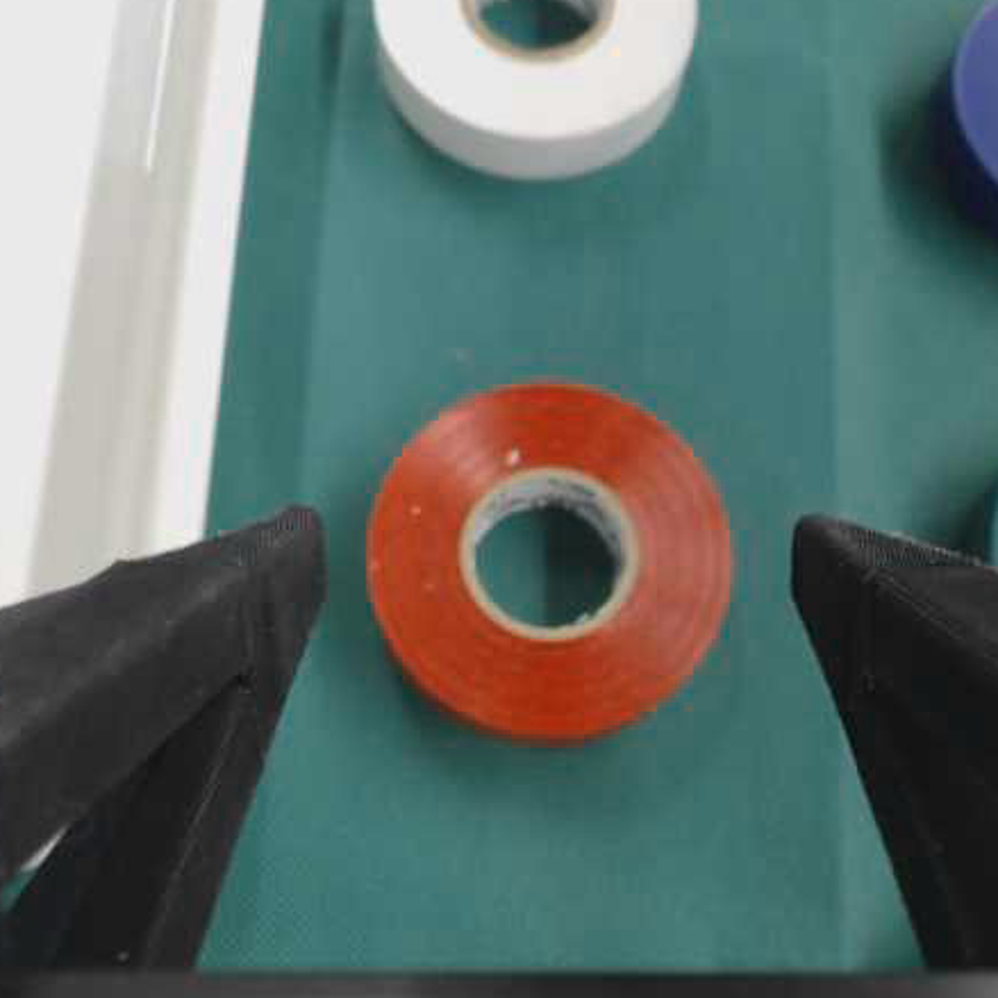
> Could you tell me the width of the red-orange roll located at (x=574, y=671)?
75 millimeters
